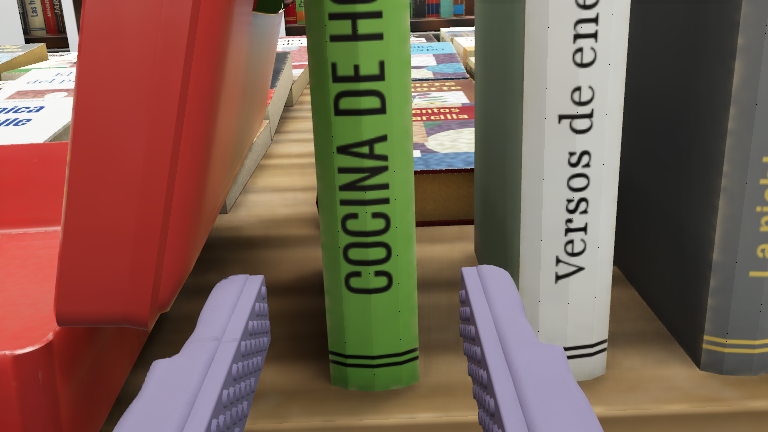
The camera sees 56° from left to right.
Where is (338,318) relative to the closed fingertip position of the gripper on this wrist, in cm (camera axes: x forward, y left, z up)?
(7.6, 1.1, -1.4)

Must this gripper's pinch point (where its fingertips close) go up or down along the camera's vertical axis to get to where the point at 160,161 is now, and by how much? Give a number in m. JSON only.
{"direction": "up", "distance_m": 0.033}

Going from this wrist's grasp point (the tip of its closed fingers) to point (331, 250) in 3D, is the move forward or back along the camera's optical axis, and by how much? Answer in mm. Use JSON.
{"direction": "forward", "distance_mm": 68}

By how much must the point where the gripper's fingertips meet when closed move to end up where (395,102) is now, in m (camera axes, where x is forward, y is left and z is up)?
(0.052, -0.008, 0.055)

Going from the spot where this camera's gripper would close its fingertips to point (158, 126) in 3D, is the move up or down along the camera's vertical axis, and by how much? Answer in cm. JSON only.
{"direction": "up", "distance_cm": 4.0}

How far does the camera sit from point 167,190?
167 millimetres

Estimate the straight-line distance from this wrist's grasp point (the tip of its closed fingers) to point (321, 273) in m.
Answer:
0.183

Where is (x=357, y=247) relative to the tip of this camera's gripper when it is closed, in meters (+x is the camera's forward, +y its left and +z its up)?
(0.065, 0.004, 0.010)

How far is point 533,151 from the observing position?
0.743ft

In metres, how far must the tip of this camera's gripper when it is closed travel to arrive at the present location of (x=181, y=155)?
0.054

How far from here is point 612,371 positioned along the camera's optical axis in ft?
0.838

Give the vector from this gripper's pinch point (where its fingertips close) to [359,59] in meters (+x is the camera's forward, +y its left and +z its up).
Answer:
(0.046, 0.003, 0.066)

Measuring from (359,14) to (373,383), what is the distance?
4.81 inches

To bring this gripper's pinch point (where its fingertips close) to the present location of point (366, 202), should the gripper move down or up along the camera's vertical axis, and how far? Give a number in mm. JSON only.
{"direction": "up", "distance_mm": 24}

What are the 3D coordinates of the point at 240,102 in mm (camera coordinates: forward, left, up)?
(240, 48, 38)

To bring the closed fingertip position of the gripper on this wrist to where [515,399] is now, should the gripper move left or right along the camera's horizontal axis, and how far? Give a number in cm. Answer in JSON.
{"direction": "right", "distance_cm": 2.5}

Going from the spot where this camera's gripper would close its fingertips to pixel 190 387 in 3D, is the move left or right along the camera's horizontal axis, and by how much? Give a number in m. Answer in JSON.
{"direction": "left", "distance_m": 0.027}

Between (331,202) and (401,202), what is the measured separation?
2.2 cm

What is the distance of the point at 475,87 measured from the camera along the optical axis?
0.338 metres
